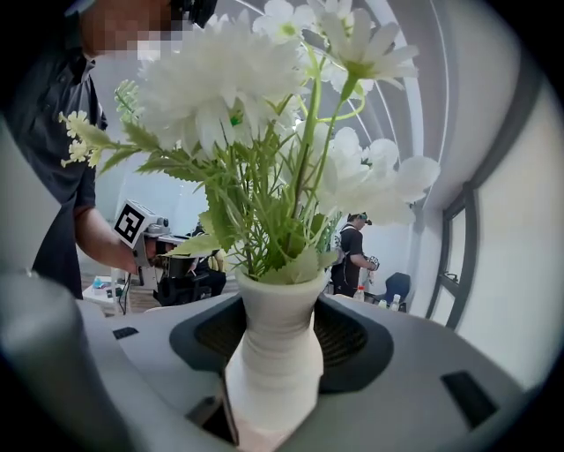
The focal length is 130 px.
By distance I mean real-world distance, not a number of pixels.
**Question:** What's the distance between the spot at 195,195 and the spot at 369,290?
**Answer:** 4.19 m.

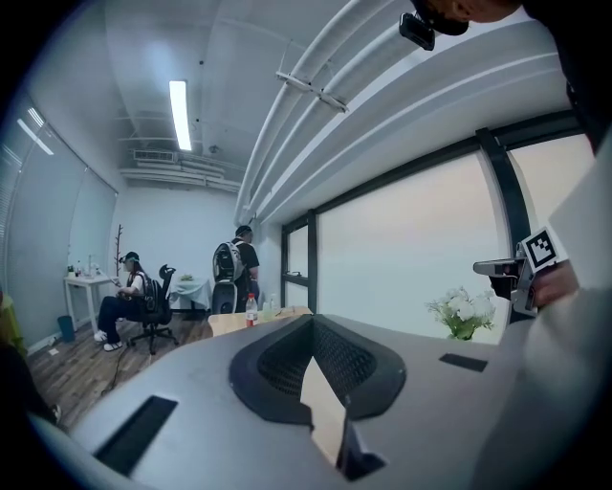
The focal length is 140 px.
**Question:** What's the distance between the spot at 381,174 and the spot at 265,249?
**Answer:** 2.05 m.

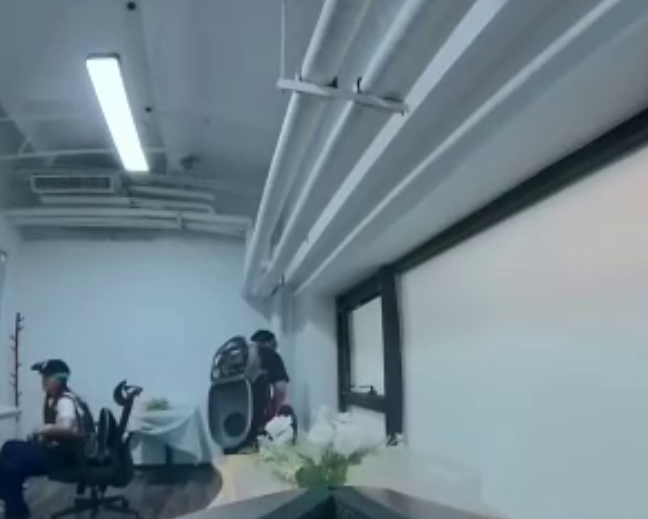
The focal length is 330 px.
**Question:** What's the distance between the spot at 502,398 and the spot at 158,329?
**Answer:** 3.28 m.

